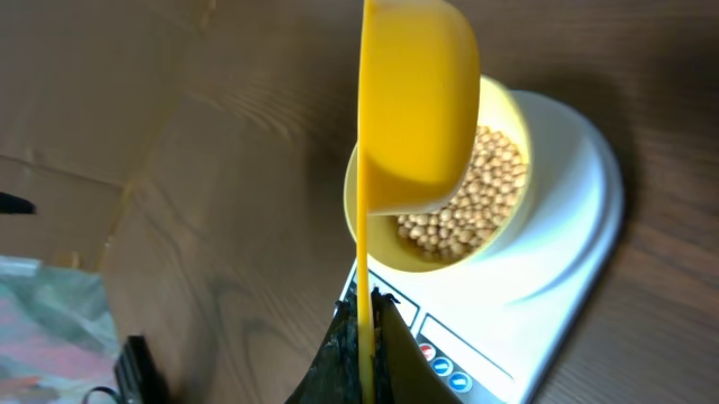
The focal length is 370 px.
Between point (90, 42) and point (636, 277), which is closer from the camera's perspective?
point (636, 277)

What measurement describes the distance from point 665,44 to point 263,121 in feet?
1.428

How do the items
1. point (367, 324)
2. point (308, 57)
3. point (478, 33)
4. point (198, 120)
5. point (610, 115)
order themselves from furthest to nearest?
point (198, 120)
point (308, 57)
point (478, 33)
point (610, 115)
point (367, 324)

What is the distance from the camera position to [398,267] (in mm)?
206

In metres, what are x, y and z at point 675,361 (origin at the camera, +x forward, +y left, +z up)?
(0.179, -0.158, -0.080)

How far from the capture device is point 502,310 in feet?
0.708

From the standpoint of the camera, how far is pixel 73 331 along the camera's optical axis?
2.836 ft

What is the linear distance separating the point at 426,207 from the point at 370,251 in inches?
4.57

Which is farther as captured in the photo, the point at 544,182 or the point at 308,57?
the point at 308,57

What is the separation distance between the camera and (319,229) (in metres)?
0.376

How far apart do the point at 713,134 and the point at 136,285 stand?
77.0cm

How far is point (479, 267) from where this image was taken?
0.217m

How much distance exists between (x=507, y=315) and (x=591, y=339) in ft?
0.150

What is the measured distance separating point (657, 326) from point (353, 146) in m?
0.277

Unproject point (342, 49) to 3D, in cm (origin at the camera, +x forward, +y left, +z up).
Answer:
(44.0, 1.7, 18.2)

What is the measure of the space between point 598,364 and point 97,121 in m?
0.904

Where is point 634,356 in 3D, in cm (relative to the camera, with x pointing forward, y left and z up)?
(18.9, -14.6, -8.2)

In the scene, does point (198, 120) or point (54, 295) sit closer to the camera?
point (198, 120)

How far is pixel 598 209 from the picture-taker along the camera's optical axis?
0.187 meters

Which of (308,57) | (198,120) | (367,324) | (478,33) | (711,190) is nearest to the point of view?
(367,324)

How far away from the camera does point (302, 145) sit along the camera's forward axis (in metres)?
0.436

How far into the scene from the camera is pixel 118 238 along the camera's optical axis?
797 millimetres

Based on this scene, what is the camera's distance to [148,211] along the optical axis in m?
0.717
